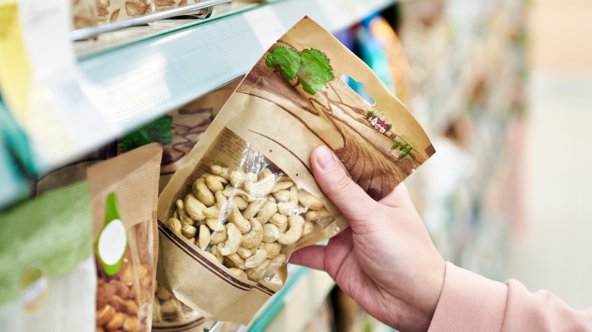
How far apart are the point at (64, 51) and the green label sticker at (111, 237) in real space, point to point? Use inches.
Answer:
6
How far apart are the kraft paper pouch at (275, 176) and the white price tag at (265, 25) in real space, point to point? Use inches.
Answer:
5
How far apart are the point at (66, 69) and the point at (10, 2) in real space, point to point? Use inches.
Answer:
2
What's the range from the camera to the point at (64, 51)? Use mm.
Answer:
567
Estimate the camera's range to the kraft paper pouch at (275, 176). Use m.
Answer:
0.76
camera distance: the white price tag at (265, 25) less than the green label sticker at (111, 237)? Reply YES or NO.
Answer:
NO.
